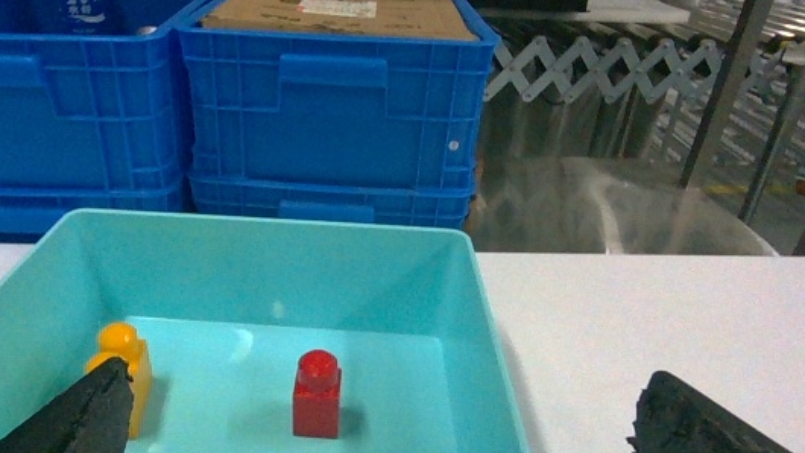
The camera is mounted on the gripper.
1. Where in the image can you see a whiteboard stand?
I don't see any whiteboard stand in this image.
2. Where in the image do you see a steel shelf post, and how far from the camera (in centimetres)?
<732, 64>, 100.7 centimeters
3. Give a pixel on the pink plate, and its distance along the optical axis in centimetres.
I can't find the pink plate in this picture.
4. How far should the jaws open to grab the red block? Answer in a sentence.
It's about 3.1 centimeters across.
